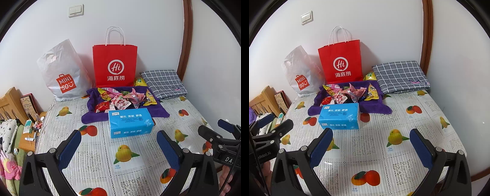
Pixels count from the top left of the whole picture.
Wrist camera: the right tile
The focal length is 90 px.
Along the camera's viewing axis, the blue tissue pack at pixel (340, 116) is 0.310 metres out.
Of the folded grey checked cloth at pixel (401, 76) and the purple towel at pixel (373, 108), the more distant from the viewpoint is the folded grey checked cloth.
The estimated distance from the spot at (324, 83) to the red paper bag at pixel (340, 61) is 0.190 metres.
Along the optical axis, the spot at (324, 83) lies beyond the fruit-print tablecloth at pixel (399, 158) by 0.294 metres.
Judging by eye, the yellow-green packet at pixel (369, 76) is 0.549 metres from the camera.
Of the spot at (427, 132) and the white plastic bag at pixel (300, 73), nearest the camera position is the spot at (427, 132).
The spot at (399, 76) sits 0.542 metres from the camera.
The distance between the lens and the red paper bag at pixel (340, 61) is 0.445 metres.
